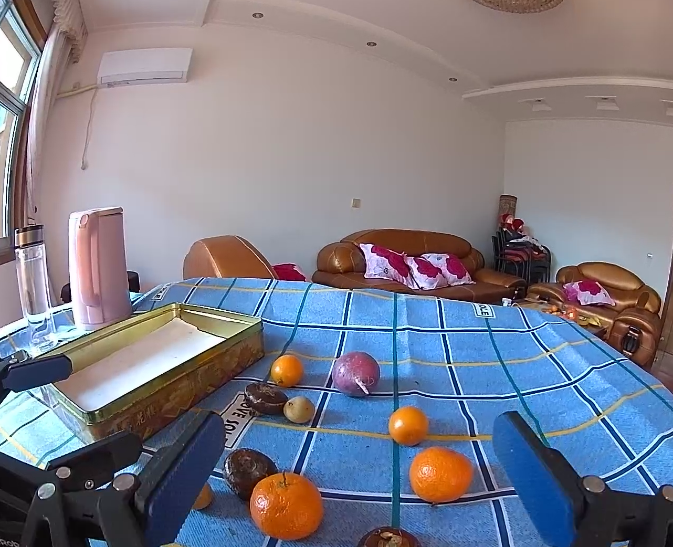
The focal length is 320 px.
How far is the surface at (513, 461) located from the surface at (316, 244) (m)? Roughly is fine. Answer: 2.92 metres
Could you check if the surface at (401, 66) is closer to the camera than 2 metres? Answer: no
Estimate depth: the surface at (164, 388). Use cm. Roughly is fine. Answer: 26 centimetres
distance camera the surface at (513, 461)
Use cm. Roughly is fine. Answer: 8 centimetres
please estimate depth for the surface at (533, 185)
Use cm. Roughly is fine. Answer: 375 centimetres
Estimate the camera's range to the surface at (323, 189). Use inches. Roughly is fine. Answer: 115 inches
